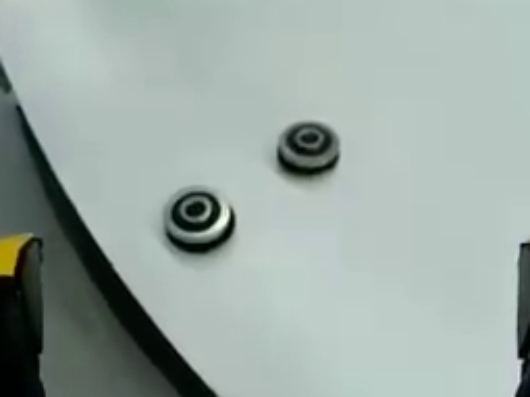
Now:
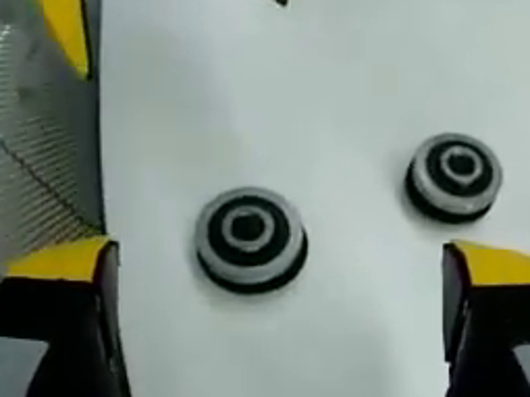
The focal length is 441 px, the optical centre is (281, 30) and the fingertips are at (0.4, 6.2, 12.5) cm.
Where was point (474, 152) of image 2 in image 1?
[317, 129]
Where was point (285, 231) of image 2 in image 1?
[218, 207]
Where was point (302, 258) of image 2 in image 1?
[232, 220]
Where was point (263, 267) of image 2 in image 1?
[210, 230]
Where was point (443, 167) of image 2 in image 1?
[298, 142]
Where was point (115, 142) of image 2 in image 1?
[69, 176]
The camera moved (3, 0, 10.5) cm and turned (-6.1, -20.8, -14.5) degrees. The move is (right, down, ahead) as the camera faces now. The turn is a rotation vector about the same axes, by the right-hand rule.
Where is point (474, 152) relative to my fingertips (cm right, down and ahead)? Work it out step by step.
Match in image 1: (317, 129)
Lens distortion: too large to triangulate
Depth ≈ 18.0 cm
Right of the camera ≈ 8.7 cm
Down from the camera ≈ 5.5 cm
Offset = (right, down, depth) − fingertips = (8.7, 5.5, 18.0) − (0.4, 6.2, 12.5) = (8.3, -0.7, 5.5) cm
If I closed now, would that point be between the fingertips? no
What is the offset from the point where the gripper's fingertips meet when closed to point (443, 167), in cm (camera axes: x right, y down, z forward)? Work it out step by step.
Match in image 1: (298, 142)
Lens distortion: too large to triangulate
Depth ≈ 17.4 cm
Right of the camera ≈ 7.0 cm
Down from the camera ≈ 5.9 cm
Offset = (right, down, depth) − fingertips = (7.0, 5.9, 17.4) − (0.4, 6.2, 12.5) = (6.6, -0.3, 4.9) cm
If I closed now, would that point be between the fingertips? no
